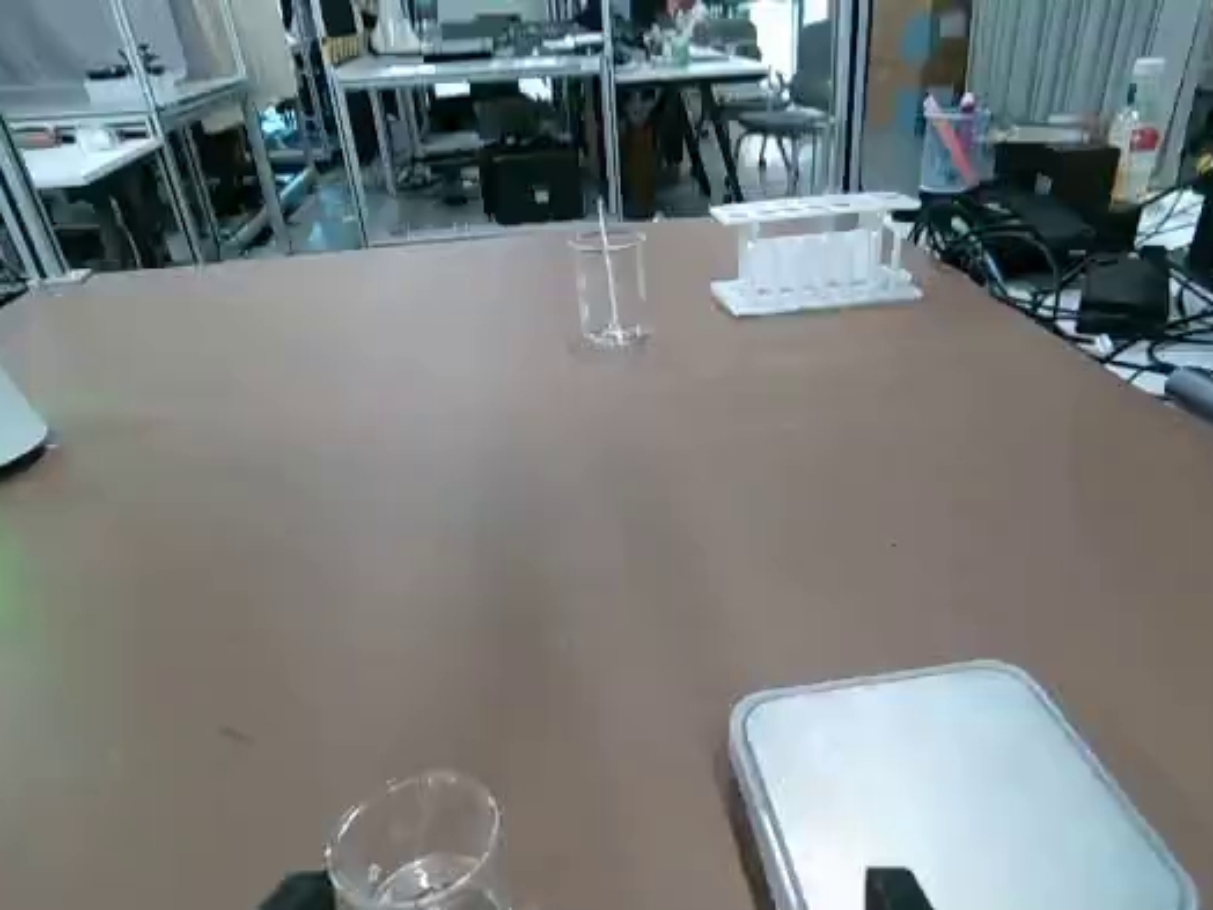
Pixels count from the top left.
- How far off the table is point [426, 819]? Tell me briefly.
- Its height is 0.049 meters.
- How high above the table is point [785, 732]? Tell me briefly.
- It's 0.038 meters up.
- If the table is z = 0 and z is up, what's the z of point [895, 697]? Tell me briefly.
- It's 0.039 meters up.
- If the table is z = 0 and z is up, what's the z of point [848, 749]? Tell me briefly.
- It's 0.038 meters up.
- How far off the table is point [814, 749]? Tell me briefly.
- Its height is 0.038 meters.
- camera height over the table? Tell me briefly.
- It's 0.312 meters up.
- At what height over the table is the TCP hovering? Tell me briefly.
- The drop is 0.182 meters.
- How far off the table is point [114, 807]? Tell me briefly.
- Its height is 0.000 meters.
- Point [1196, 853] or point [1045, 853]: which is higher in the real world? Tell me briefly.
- Point [1045, 853] is higher.
